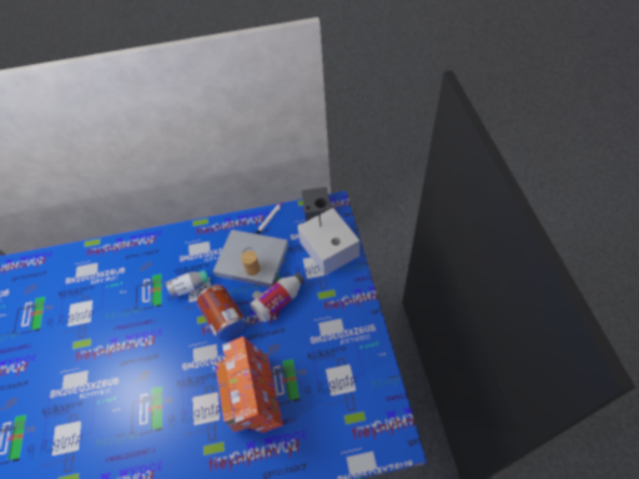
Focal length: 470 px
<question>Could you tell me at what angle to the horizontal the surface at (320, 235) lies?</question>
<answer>0°</answer>
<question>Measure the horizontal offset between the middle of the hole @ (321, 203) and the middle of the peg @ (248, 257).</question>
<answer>249mm</answer>
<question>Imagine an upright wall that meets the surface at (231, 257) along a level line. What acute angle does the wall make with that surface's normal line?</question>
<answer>0°</answer>
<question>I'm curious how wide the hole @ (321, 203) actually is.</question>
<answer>34mm</answer>
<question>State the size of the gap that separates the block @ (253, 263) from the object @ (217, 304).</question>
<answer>44mm</answer>
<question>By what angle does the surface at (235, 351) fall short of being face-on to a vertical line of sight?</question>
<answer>14°</answer>
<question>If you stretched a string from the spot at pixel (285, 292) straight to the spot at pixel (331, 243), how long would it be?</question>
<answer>159mm</answer>
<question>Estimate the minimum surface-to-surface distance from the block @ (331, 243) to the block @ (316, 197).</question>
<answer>21mm</answer>
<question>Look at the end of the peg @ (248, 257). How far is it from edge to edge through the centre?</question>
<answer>37mm</answer>
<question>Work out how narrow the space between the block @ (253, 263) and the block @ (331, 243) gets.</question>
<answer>32mm</answer>
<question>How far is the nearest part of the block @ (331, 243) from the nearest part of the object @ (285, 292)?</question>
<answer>53mm</answer>
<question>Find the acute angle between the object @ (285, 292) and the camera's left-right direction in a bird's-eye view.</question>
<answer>43°</answer>
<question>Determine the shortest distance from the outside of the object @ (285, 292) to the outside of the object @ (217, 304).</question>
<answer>28mm</answer>
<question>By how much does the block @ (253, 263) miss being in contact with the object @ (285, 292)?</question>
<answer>12mm</answer>
